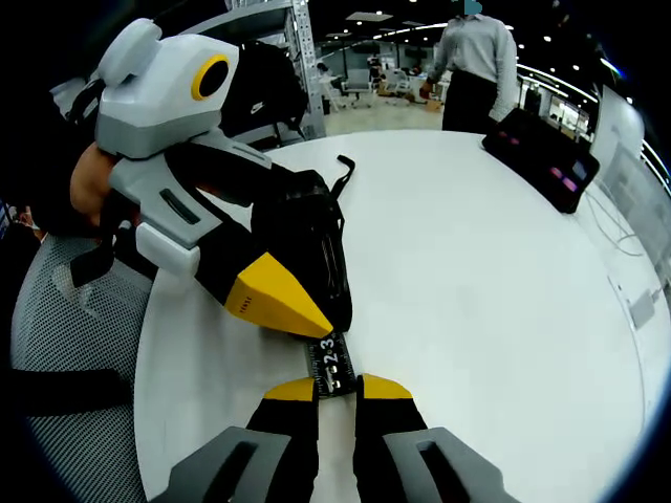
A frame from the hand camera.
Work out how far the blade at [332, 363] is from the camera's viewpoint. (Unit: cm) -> 12.2
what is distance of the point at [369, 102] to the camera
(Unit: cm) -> 309.1
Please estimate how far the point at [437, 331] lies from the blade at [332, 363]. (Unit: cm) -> 7.7
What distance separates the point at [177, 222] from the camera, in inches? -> 3.0
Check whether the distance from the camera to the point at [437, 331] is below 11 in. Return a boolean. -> true
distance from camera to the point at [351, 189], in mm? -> 260
